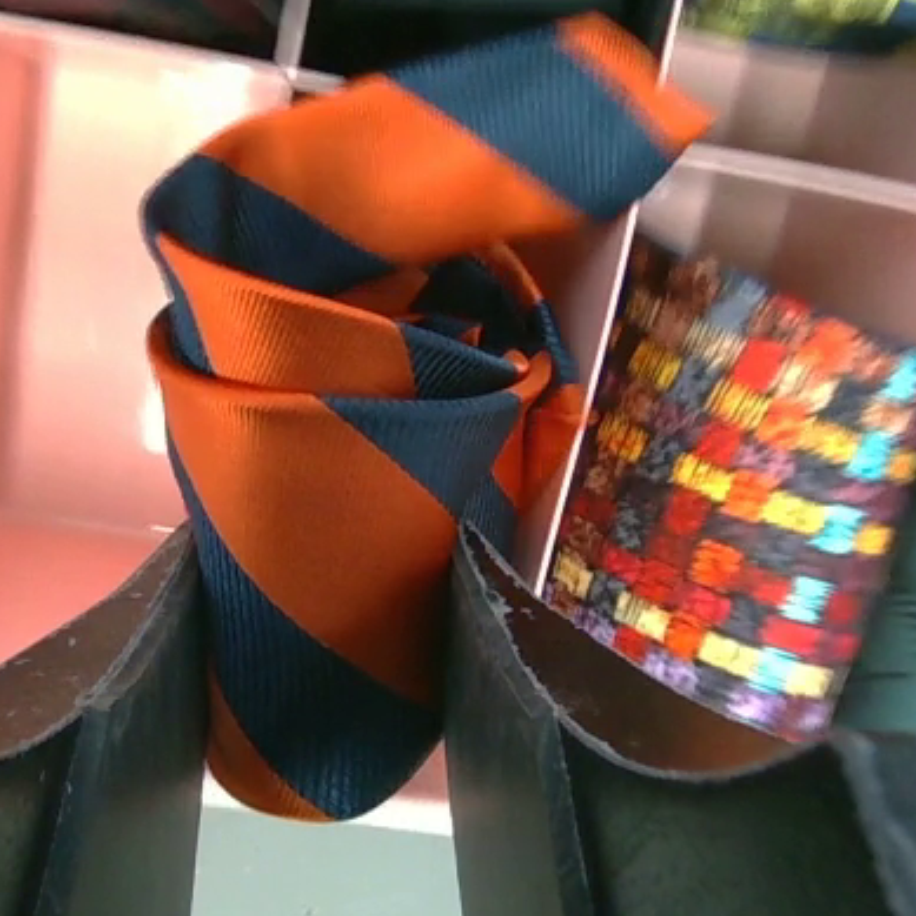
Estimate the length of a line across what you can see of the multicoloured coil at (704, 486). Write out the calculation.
Actual size ~ 5.0 cm
Edge pixels: (589, 451), (890, 544)
Apparent size = sqrt((890 - 589)**2 + (544 - 451)**2) = 315 px
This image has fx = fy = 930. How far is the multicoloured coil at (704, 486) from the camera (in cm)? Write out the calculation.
Distance from the camera = focal length * actual size / apparent size = 930 * 5.0 / 315 = 14.8 cm
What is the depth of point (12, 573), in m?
0.208
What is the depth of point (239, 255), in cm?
13.3
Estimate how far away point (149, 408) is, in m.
0.227
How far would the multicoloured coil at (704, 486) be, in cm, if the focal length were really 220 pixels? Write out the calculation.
Distance from the camera = focal length * actual size / apparent size = 220 * 5.0 / 315 = 3.5 cm
